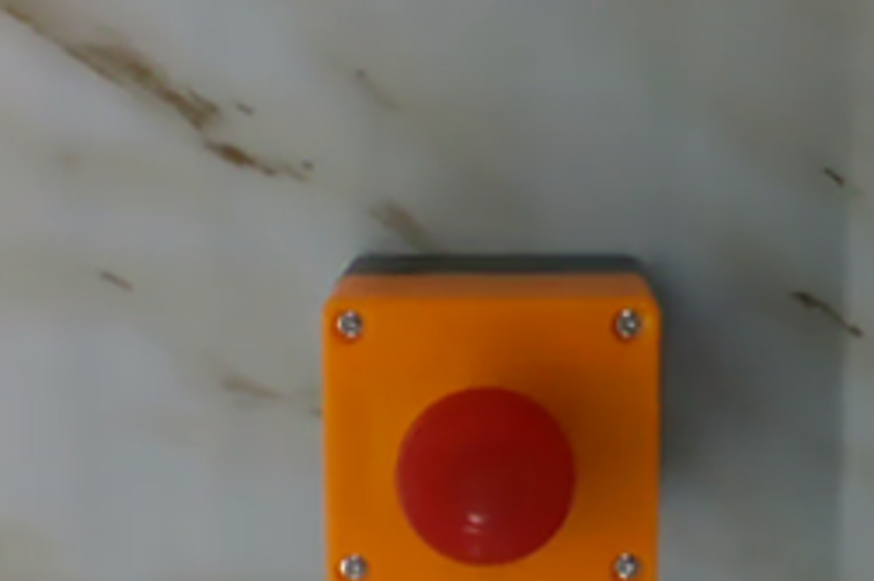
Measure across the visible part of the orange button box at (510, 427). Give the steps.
Real span ≈ 7.7 cm
Edges: (325, 427), (659, 427)
Span in pixels = 659 - 325 = 334 px
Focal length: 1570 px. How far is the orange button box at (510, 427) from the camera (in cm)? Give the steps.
Depth = focal length × real span / span in pixels = 1570 × 7.7 / 334 = 36.2 cm
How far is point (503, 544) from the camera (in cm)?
33.8
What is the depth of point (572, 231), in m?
0.421
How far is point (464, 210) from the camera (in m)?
0.420
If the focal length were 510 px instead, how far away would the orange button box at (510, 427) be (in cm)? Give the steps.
Depth = focal length × real span / span in pixels = 510 × 7.7 / 334 = 11.8 cm
